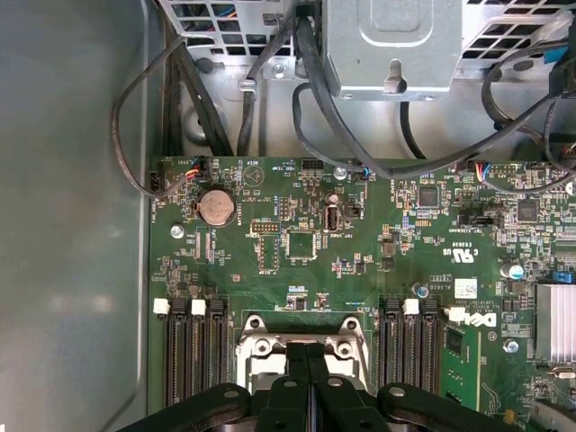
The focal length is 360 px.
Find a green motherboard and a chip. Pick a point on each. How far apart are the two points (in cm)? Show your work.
Green motherboard: at (302, 245), depth ≈ 20.8 cm
Chip: at (427, 193), depth ≈ 20.7 cm
Difference across the image ≈ 7.8 cm
Depth difference = 20.8 − 20.7 = 0.1 cm
Distance = √(difference across the image² + depth difference²) = √(7.8² + 0.1²) = 7.8 cm
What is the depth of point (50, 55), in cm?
12.7
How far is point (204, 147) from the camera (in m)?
0.226
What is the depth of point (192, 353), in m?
0.205
